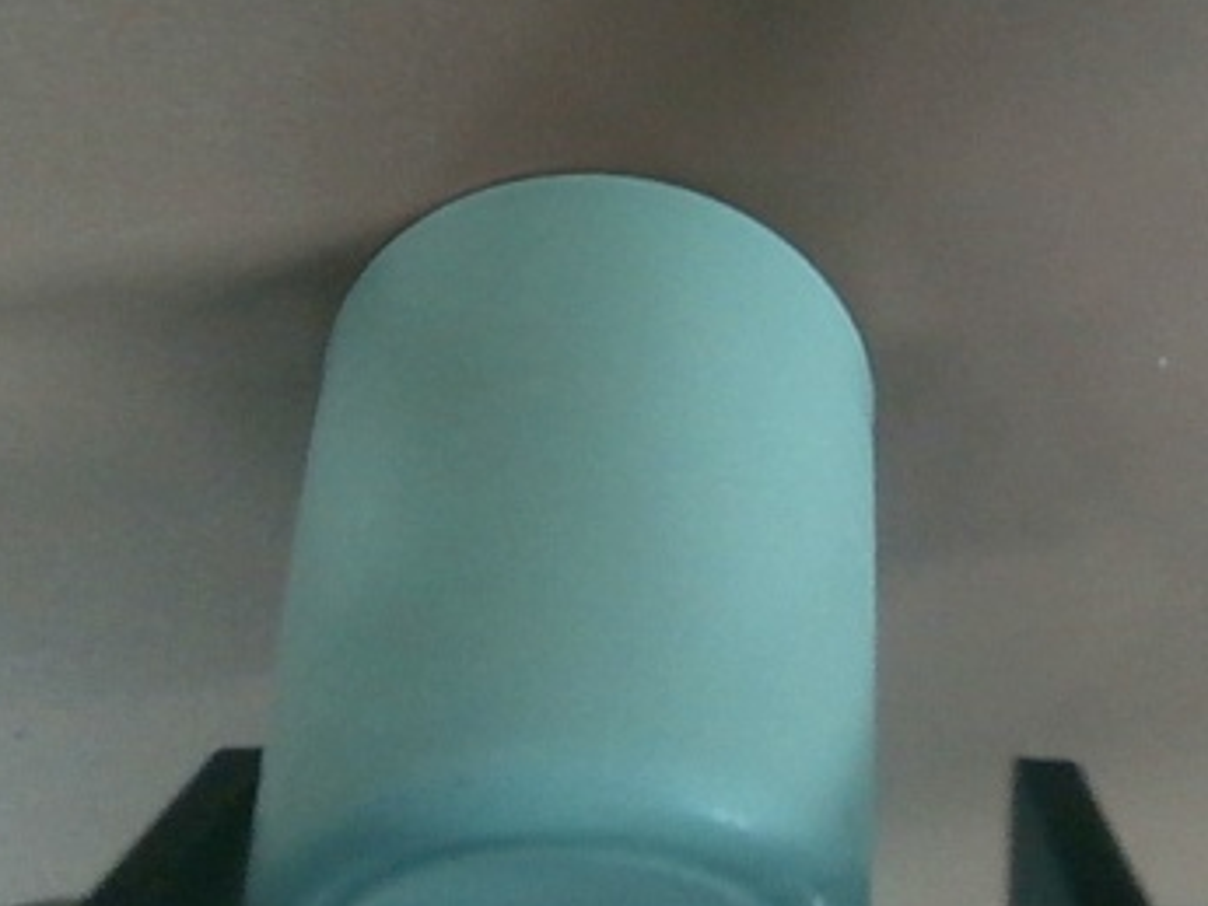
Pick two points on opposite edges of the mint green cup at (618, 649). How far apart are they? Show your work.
Real span: about 5.8 cm
Endpoints: (282, 633), (870, 661)
Span in pixels = sqrt((870 - 282)^2 + (661 - 633)^2) = 589 px
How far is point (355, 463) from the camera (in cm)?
14.4
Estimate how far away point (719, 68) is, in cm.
16.1
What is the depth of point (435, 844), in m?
0.108
